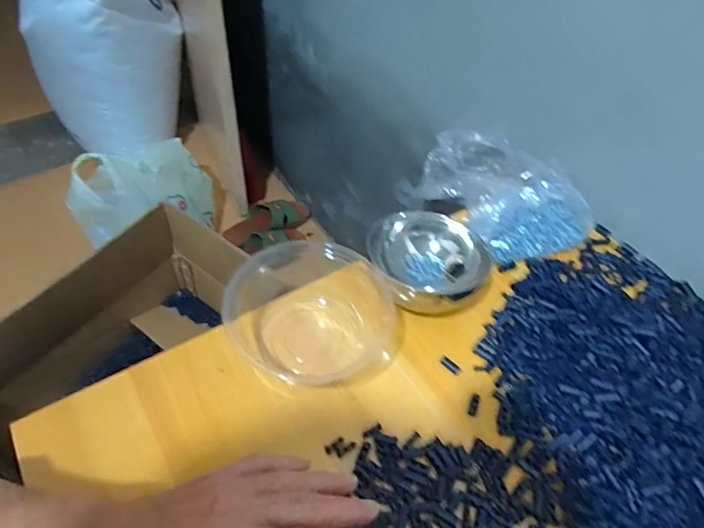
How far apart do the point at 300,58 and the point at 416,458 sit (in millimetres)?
875

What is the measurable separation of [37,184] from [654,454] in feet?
4.37

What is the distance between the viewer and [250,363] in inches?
16.59

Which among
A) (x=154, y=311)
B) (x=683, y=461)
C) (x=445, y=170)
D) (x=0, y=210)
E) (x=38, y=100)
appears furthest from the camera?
(x=38, y=100)

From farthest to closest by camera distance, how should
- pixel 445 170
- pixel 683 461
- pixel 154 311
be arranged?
1. pixel 154 311
2. pixel 445 170
3. pixel 683 461

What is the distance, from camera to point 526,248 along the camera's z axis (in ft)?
1.74

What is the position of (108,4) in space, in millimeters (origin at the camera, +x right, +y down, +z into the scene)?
(-504, -537, 992)

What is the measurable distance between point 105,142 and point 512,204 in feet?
3.46

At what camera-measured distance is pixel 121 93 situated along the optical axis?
1088mm

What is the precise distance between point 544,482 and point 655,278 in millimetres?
261

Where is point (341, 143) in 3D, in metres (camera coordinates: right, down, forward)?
(-0.026, -0.278, 1.147)

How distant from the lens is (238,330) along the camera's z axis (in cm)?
43.6

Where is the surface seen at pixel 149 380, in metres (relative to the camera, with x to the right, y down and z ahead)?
(-0.172, 0.099, 0.408)

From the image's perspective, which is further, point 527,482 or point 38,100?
point 38,100

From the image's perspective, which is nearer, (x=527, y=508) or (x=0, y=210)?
(x=527, y=508)

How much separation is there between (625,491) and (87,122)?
1.25 metres

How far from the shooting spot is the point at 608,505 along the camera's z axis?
1.196 ft

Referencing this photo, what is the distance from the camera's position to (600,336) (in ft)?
1.45

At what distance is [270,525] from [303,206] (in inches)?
39.85

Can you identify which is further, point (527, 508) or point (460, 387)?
point (460, 387)

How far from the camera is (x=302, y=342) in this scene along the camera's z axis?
0.44m

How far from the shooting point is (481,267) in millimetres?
444

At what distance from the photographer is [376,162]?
108.8 centimetres
